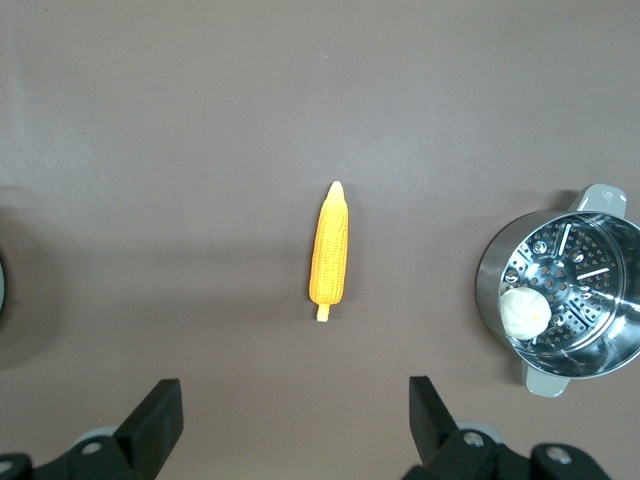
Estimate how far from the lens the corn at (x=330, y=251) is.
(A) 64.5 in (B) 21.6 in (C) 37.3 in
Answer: (B)
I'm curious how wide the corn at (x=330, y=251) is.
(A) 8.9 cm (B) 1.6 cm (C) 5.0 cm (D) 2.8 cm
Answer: (C)
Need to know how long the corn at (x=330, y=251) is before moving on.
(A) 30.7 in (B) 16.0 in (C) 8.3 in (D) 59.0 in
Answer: (C)
